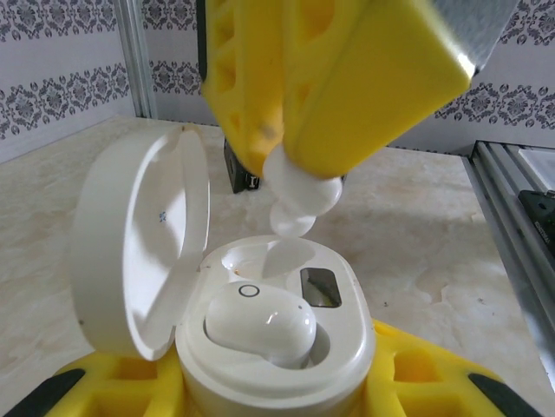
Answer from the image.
Estimate the camera-relative 3D coordinates of the lid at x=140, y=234. Units: inches. Axes: x right, y up, z backward.
(-1.0, -0.2, -2.7)
Give me the signed offset of the rounded white earbud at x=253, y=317 from the camera along each of the axes x right, y up, z backward, in inches.
(-0.1, -0.8, -2.4)
